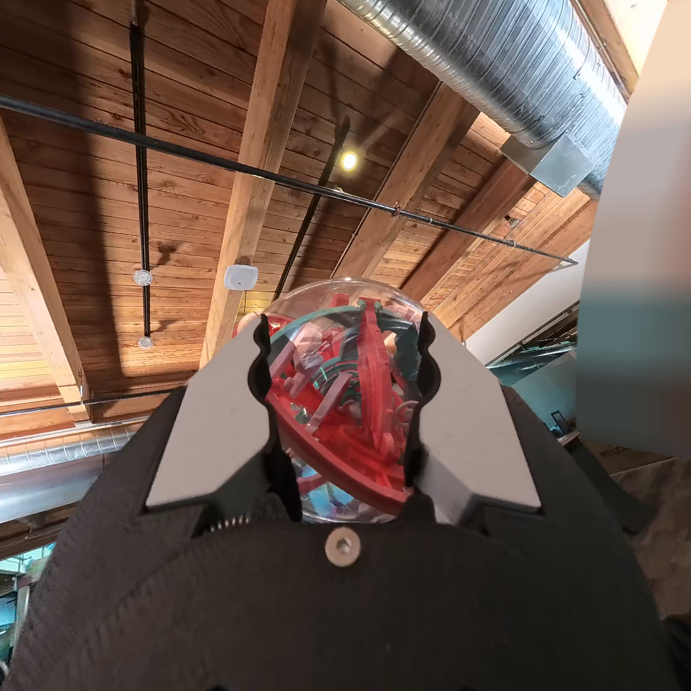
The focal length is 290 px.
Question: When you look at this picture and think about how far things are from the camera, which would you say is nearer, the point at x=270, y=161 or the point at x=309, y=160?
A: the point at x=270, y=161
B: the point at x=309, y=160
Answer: A

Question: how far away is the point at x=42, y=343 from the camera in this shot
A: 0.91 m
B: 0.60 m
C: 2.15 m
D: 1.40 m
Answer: C

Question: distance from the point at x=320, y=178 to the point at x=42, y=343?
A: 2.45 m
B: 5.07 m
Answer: A

